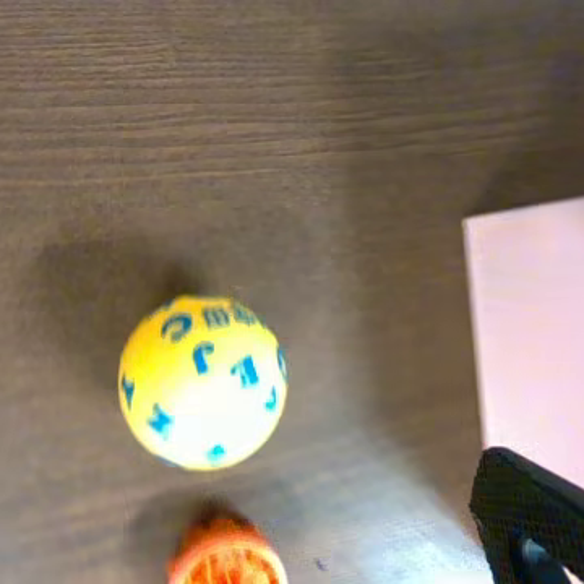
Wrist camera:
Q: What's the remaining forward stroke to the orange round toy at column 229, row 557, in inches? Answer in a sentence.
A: Moving straight along its axis, the tool tip reaches the level of the orange round toy at column 229, row 557 after 3.3 in.
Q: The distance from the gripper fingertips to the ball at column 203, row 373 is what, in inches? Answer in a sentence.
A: The separation between the fingertips and the ball at column 203, row 373 measures 3.4 in.
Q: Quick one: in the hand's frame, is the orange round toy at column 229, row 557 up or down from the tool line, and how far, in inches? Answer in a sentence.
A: The TCP, moving up or down in the tool frame to center on the orange round toy at column 229, row 557, needs to go 5.1 in down.
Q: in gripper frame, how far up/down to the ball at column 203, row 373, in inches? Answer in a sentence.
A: The up/down move of the end effector in its own frame that lines it up with the ball at column 203, row 373 is 1.3 in down.
